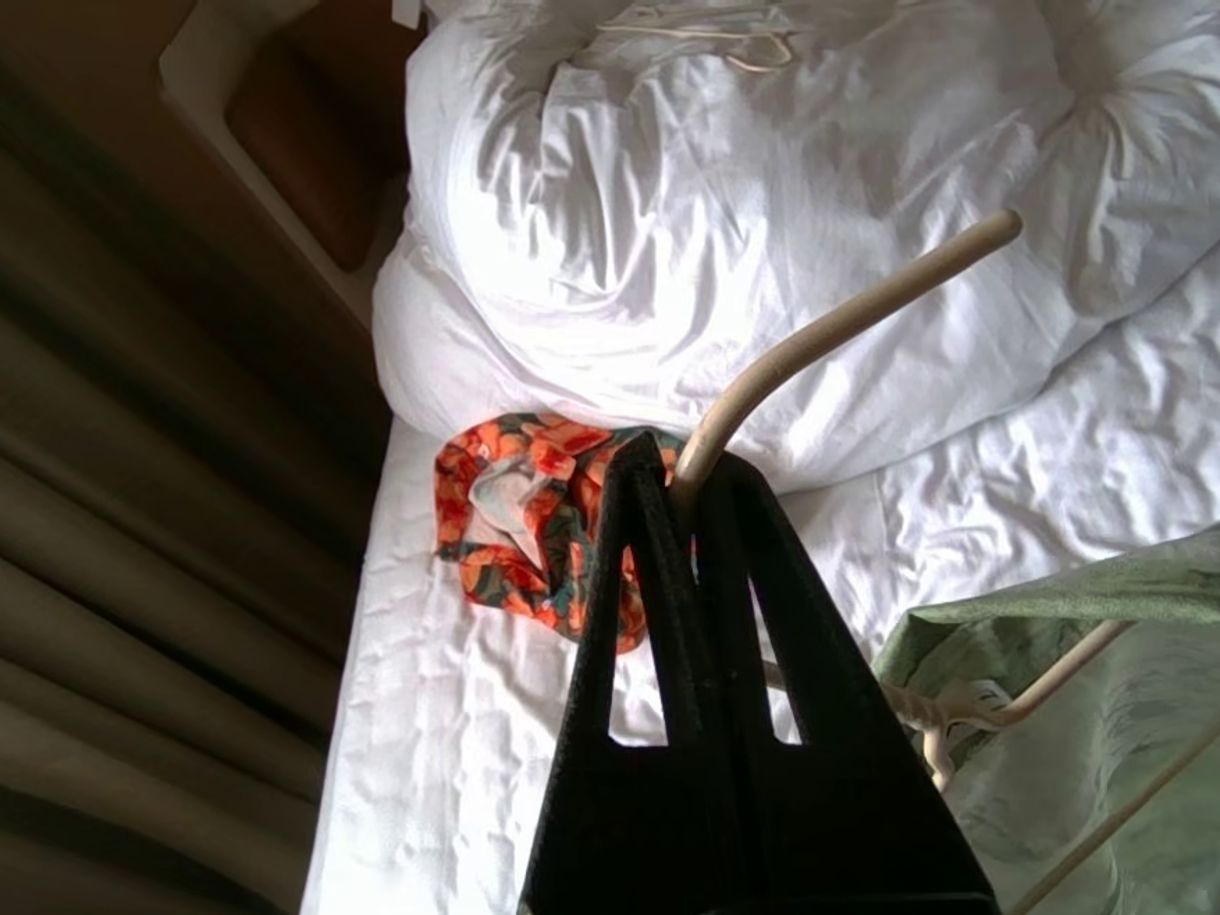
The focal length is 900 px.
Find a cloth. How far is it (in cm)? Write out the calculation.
Position in the image: (519, 467)
Endpoints: (498, 606), (571, 421)
Apparent size = √((571 - 498)² + (606 - 421)²) = 199 px
Actual size ≈ 22.9 cm
Distance = focal length × actual size / apparent size = 900 × 22.9 / 199 = 103.6 cm
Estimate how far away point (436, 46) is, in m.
1.034
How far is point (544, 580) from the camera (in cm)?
99.3
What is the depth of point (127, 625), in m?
1.510
